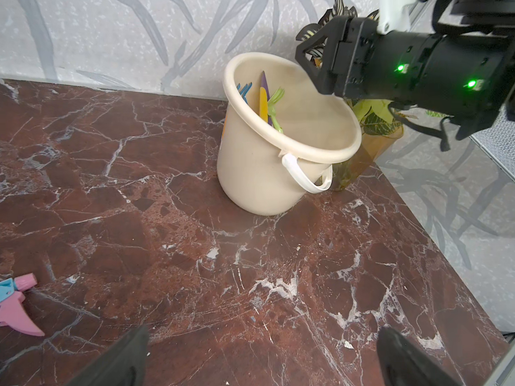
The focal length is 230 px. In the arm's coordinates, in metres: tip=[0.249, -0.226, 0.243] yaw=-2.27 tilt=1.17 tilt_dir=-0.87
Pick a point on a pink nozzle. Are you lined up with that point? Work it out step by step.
Pink nozzle: at (26, 282)
Going straight down, the gripper lands at: (183, 382)
Offset right in the picture: about -0.183 m
Offset up in the picture: about 0.078 m
Picture right, in the arm's axes = (cos(yaw), sin(yaw)) = (cos(-2.27), sin(-2.27)) = (-0.644, -0.765)
Picture up, in the arm's axes = (-sin(yaw), cos(yaw)) = (0.765, -0.644)
Move = offset right * picture right + offset up * picture up = -0.183 * (-0.644, -0.765) + 0.078 * (0.765, -0.644) = (0.178, 0.090) m
New position = tip + move = (0.249, -0.226) + (0.178, 0.090) = (0.427, -0.136) m
Length of the move = sqrt(0.178^2 + 0.090^2) = 0.199 m
Lined up (within 0.02 m)? 0.199 >= 0.02, so no
